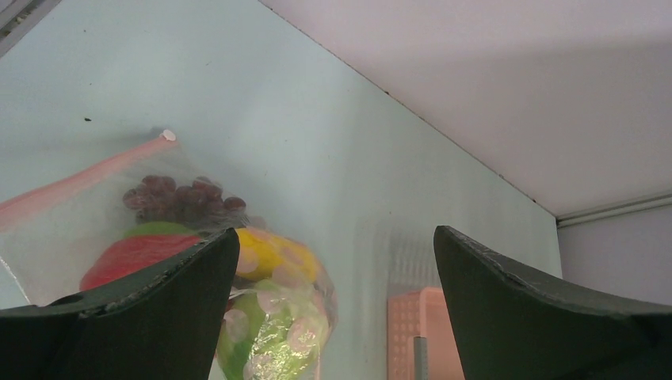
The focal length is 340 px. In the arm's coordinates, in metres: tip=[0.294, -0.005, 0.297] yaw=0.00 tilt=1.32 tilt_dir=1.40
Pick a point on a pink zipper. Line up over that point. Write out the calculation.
Pink zipper: pixel (15, 215)
Going straight down, the gripper lands at: (192, 295)
Error right in the picture ≈ -0.157 m
Error up in the picture ≈ 0.051 m
Picture right, in the arm's axes = (cos(yaw), sin(yaw)) = (cos(0.00), sin(0.00)) = (1.000, 0.000)
Picture up, in the arm's axes = (-sin(yaw), cos(yaw)) = (0.000, 1.000)
Move = error right × picture right + error up × picture up = -0.157 × (1.000, 0.000) + 0.051 × (0.000, 1.000) = (-0.157, 0.051) m
Target = tip + move = (0.294, -0.005) + (-0.157, 0.051) = (0.137, 0.046) m
Distance to move = √((-0.157)² + 0.051²) = 0.165 m
Lined up before the move (within 0.02 m)? 0.165 ≥ 0.02, so no
